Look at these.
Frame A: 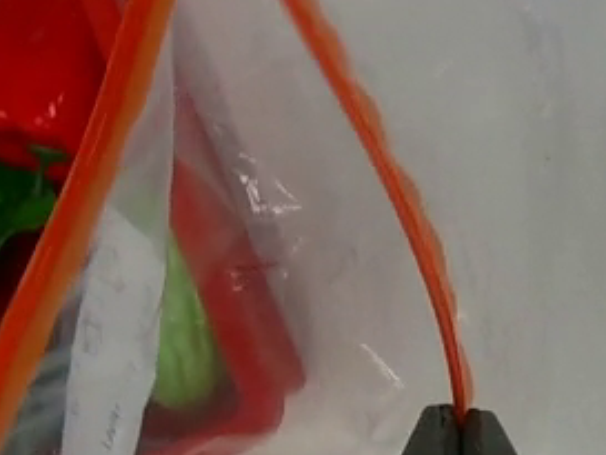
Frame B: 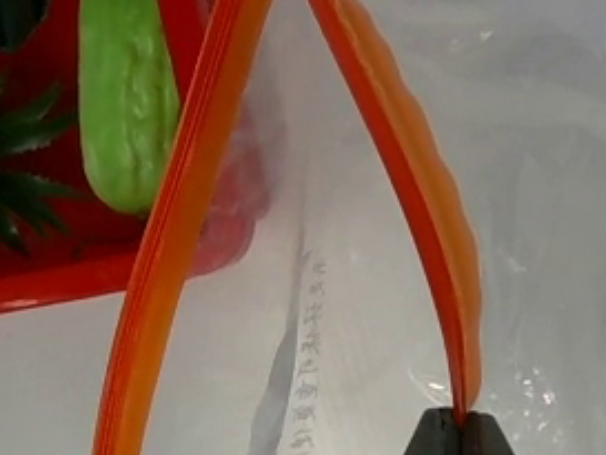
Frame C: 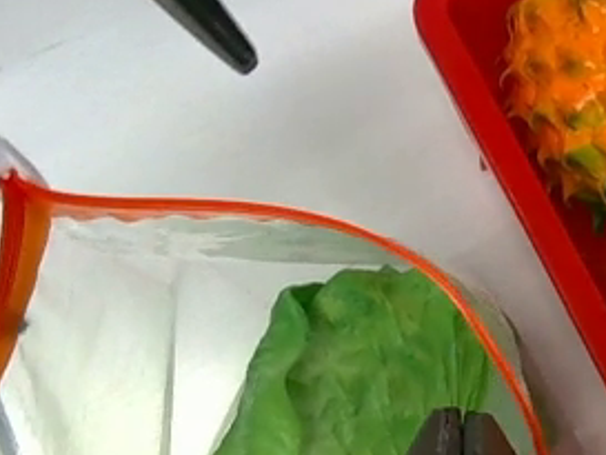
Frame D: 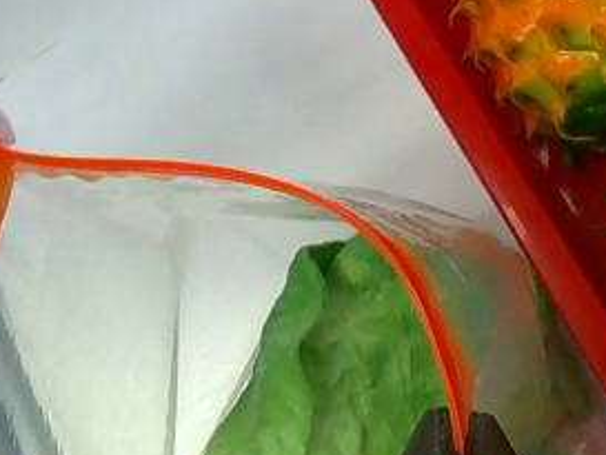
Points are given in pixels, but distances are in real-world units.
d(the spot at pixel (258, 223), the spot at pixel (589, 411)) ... 18 centimeters
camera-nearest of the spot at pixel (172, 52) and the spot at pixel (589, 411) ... the spot at pixel (589, 411)
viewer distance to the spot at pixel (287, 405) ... 27 centimeters
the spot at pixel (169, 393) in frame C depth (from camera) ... 40 centimeters
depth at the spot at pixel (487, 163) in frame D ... 30 centimeters
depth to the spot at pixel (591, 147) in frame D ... 32 centimeters
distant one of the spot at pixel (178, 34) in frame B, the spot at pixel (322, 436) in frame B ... the spot at pixel (322, 436) in frame B
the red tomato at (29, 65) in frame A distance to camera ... 39 centimeters
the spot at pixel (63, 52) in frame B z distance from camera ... 41 centimeters
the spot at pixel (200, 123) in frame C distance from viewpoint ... 45 centimeters
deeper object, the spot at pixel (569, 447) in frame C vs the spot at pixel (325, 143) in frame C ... the spot at pixel (325, 143) in frame C
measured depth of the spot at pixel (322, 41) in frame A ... 42 centimeters
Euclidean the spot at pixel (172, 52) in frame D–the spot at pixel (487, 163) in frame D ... 21 centimeters
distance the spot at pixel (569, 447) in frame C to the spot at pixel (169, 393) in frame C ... 18 centimeters
